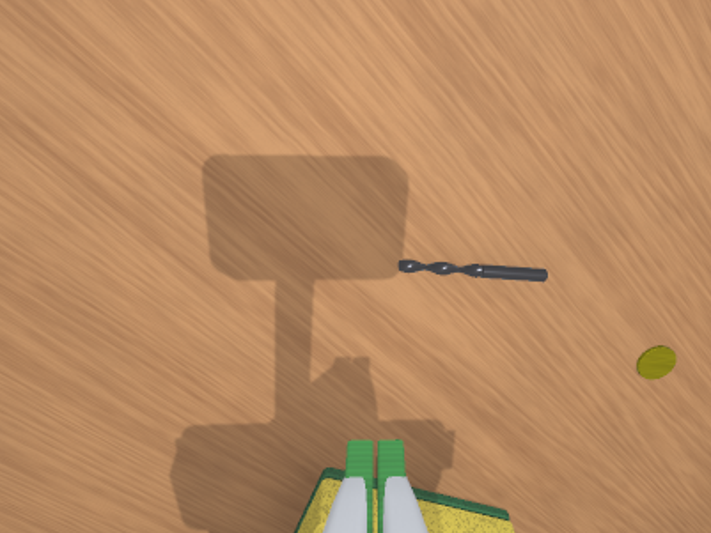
The distance from the camera to the spot at pixel column 559, row 36 is fourteen centimetres.
The coin seen at column 656, row 362 has a depth from the camera of nineteen centimetres.
The depth of the spot at pixel column 162, row 45 is fifteen centimetres.
The depth of the spot at pixel column 332, row 236 is seventeen centimetres.
From the viewpoint of this photo, the spot at pixel column 156, row 525 is twenty-three centimetres away.
